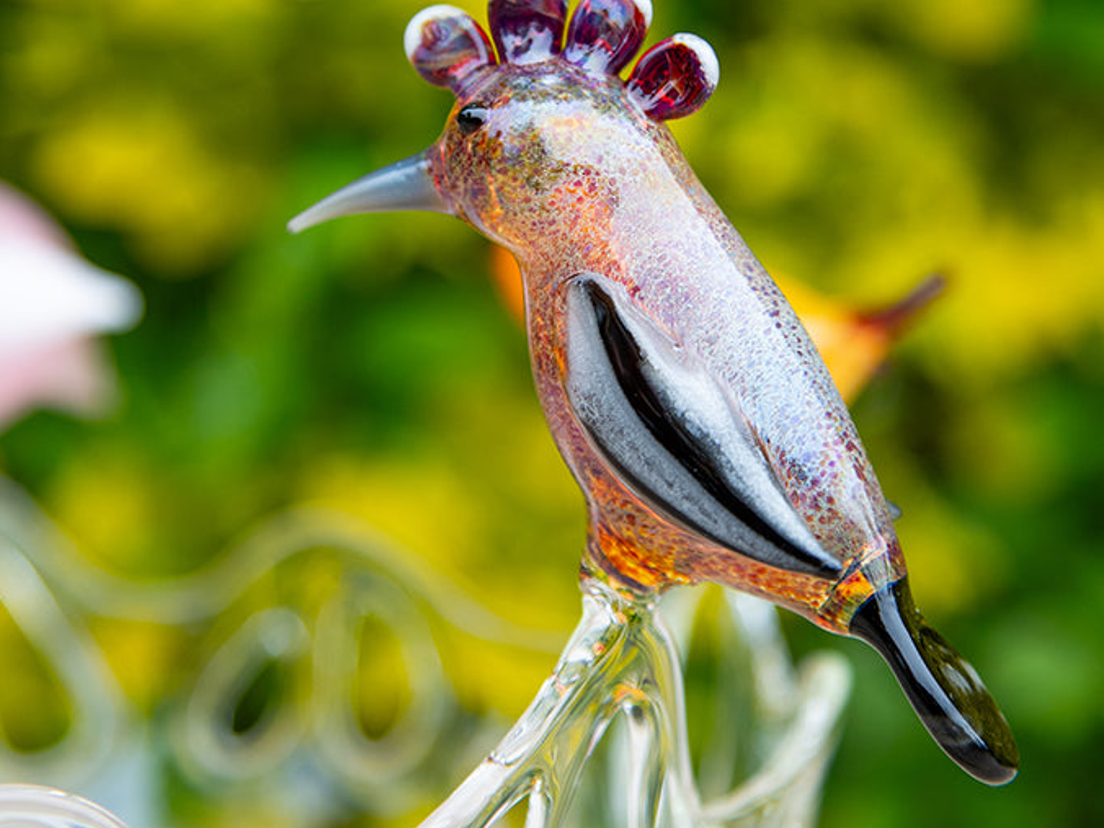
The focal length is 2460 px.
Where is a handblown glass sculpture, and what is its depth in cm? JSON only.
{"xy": [662, 330], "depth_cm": 20.8}
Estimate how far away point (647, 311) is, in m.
0.210
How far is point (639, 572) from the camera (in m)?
0.215
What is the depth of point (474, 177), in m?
0.220
